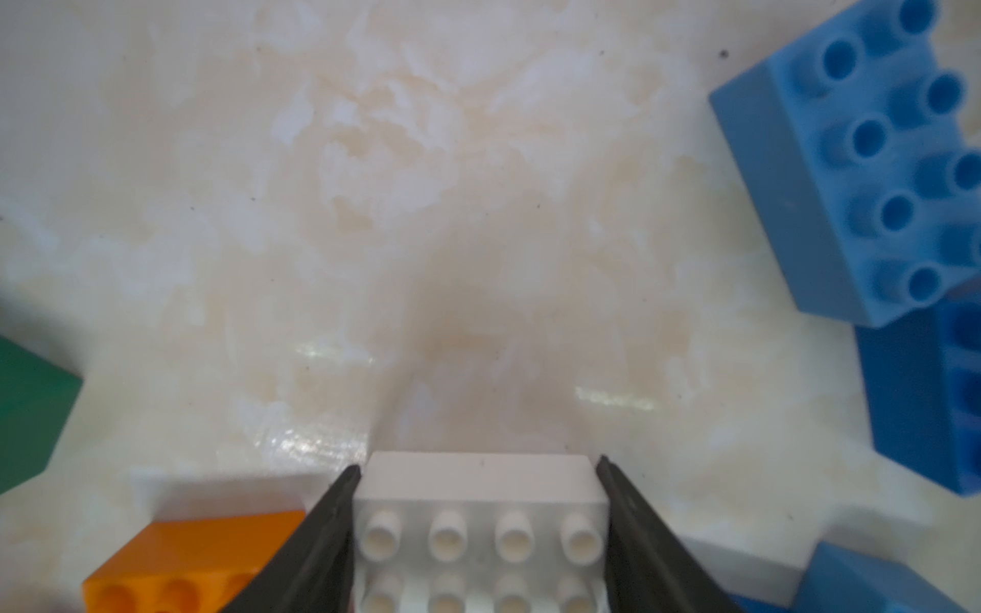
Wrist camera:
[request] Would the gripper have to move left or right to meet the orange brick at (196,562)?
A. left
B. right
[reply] A
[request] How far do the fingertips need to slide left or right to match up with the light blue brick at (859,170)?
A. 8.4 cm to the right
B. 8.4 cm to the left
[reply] A
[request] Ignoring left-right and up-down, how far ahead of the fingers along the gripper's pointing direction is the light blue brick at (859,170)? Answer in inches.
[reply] 0.7 in
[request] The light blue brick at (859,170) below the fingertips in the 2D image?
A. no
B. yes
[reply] A
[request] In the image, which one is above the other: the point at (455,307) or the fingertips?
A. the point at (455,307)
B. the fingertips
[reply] A
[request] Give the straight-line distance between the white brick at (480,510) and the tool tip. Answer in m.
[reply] 0.021 m
